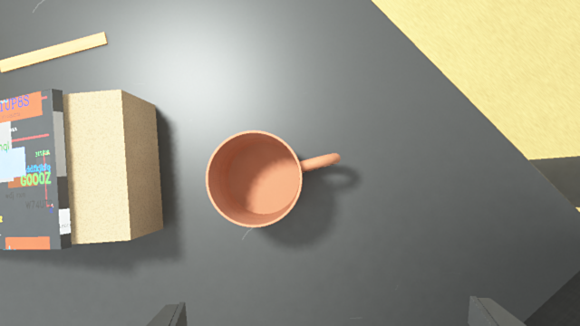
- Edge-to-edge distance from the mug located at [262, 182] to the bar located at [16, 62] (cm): 19.0 cm
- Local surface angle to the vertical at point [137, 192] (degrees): 0°
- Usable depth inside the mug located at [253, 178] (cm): 8.4 cm
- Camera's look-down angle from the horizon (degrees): 87°
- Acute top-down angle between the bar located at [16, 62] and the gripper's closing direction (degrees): 13°
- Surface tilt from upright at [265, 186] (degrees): 90°
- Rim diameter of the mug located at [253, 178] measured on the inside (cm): 8.3 cm
